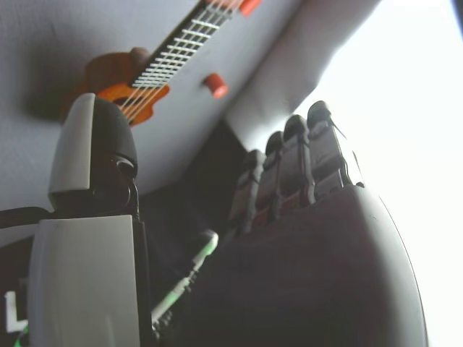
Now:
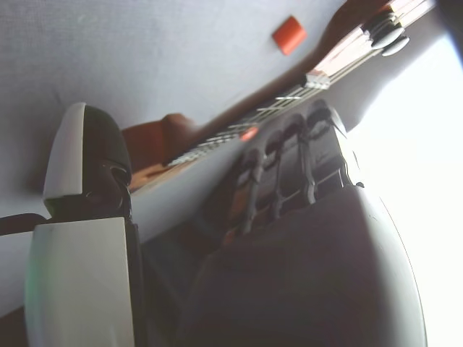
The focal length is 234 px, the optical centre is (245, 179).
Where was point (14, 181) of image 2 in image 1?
[18, 101]
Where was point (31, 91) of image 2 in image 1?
[33, 20]
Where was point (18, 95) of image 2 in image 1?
[23, 22]
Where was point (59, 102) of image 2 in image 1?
[54, 33]
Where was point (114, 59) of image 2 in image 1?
[96, 2]
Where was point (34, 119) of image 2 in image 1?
[34, 45]
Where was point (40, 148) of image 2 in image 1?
[38, 73]
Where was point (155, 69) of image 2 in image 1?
[129, 15]
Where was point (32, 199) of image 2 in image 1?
[32, 124]
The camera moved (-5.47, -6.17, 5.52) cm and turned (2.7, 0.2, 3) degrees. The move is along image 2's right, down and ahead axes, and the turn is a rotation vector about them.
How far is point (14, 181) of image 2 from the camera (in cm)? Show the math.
In image 1: (18, 101)
Lens distortion: too large to triangulate
Estimated depth ≈ 19.7 cm
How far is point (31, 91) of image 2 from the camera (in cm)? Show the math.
In image 1: (33, 20)
Lens distortion: too large to triangulate
Estimated depth ≈ 14.1 cm
